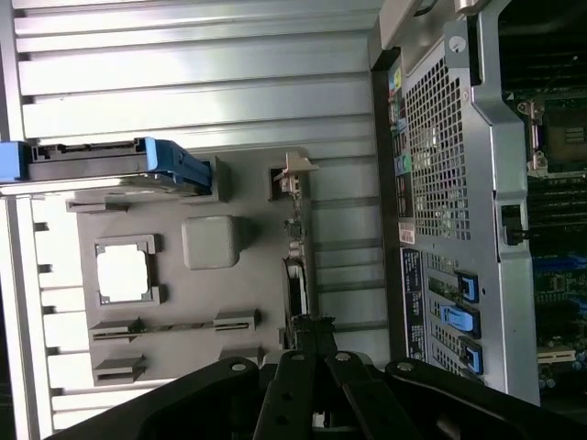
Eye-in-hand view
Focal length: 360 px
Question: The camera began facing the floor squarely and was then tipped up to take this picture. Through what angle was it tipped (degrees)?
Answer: 1

